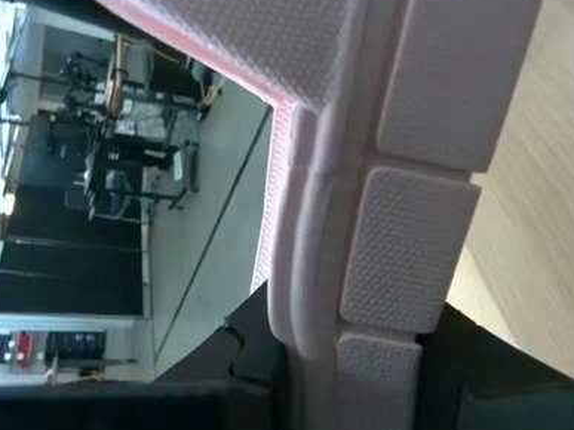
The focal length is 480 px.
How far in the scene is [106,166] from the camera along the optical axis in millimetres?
4188

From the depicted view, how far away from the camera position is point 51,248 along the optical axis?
493.7cm

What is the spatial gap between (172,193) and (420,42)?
456.5 centimetres

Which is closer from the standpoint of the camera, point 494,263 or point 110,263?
point 494,263

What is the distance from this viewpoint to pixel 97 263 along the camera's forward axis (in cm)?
507.8

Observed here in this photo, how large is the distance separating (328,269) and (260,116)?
3.253 meters

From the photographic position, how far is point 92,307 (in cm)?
492.8

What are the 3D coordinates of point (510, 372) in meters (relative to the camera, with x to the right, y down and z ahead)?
(0.028, 0.020, 0.061)

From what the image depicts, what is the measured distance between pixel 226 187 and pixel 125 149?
1.252m

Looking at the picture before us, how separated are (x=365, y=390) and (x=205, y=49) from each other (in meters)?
0.055

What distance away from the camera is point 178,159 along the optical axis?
4.395 metres

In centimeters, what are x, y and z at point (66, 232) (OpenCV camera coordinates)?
(-230.9, 17.6, 501.7)

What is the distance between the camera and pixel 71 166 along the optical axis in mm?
4070

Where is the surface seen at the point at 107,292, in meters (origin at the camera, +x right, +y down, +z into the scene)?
(-1.869, 0.808, 5.021)

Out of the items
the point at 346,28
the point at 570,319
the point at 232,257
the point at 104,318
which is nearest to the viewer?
the point at 346,28

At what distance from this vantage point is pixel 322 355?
7.1cm

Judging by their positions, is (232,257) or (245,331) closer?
(245,331)

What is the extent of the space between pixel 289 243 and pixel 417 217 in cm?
1.8

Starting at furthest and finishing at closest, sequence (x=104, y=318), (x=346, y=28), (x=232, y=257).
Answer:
(x=104, y=318) > (x=232, y=257) > (x=346, y=28)

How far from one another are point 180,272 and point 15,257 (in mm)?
1763

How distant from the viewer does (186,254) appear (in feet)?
14.216

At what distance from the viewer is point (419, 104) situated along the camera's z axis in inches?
2.52

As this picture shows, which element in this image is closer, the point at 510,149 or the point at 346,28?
the point at 346,28
